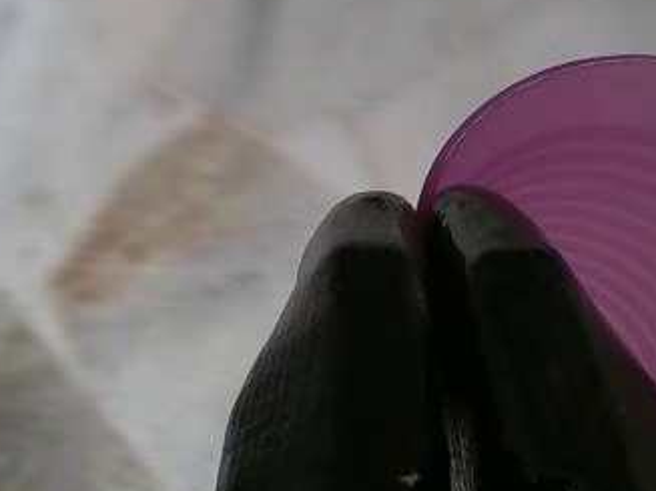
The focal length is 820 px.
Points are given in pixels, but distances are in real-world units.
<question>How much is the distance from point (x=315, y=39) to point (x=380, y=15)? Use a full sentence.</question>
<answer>The direct distance between point (x=315, y=39) and point (x=380, y=15) works out to 73 millimetres.</answer>
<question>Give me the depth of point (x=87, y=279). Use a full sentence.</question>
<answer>Point (x=87, y=279) sits 902 millimetres from the camera.</answer>
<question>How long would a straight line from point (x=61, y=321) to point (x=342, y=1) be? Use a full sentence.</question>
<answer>The segment joining point (x=61, y=321) and point (x=342, y=1) has a length of 459 millimetres.</answer>
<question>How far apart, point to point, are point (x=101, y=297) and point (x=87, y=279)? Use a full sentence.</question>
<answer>Point (x=87, y=279) lies at a distance from point (x=101, y=297) of about 28 millimetres.</answer>
